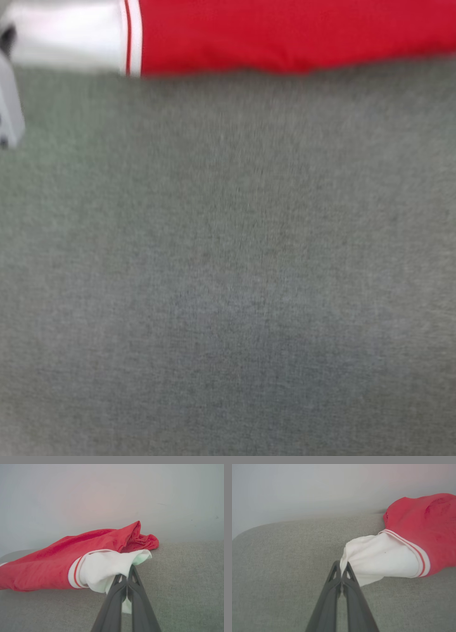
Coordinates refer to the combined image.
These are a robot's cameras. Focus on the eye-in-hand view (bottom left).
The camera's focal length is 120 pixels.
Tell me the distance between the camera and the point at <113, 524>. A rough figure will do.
Its depth is about 41 centimeters.
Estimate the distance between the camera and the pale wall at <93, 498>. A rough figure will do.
The depth is 36 centimeters.
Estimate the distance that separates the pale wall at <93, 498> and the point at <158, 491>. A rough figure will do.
~19 centimeters
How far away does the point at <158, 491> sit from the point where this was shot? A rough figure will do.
Its depth is about 29 centimeters.
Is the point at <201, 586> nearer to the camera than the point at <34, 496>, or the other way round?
The nearer one is the point at <201, 586>.
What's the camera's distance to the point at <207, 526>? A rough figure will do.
I'd say 33 centimeters.
